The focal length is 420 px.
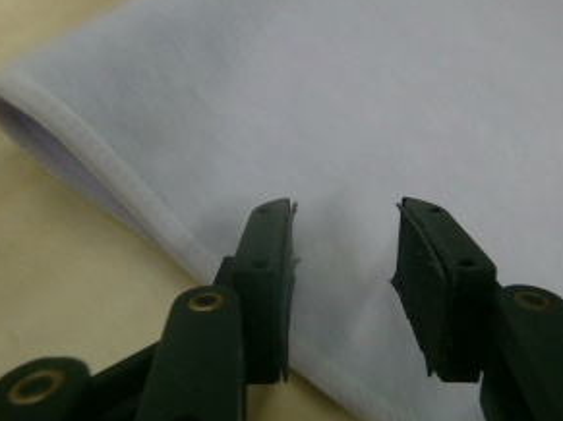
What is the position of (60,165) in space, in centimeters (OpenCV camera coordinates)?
(-6.4, -1.3, 12.6)

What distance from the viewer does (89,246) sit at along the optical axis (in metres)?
0.123

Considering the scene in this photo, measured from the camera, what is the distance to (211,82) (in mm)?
142

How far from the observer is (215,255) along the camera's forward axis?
0.104 metres

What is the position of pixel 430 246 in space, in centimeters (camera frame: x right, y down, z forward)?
(2.9, 0.7, 8.1)

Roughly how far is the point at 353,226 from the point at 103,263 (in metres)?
0.074

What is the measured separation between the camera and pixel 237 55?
15.5 centimetres

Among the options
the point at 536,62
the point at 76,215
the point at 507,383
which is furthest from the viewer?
the point at 536,62

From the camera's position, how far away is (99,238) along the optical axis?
12.5 centimetres

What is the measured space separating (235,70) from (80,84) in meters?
0.057

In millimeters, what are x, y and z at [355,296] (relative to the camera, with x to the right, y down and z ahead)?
(21, 25, 119)

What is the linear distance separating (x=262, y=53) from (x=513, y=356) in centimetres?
13.5

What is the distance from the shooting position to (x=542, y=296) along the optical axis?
6.8 cm

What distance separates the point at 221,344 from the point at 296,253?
6.1 centimetres

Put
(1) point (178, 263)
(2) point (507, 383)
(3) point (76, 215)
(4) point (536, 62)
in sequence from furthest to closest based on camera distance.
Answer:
(4) point (536, 62), (3) point (76, 215), (1) point (178, 263), (2) point (507, 383)

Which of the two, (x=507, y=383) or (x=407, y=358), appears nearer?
(x=507, y=383)

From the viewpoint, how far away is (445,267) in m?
0.074

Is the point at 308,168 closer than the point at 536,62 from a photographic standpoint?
Yes

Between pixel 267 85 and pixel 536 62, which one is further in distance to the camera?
pixel 536 62

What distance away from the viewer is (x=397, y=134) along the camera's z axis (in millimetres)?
160

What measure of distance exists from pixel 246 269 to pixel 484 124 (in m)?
0.144

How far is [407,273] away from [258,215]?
0.118 feet

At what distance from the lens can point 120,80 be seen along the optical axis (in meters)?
0.116
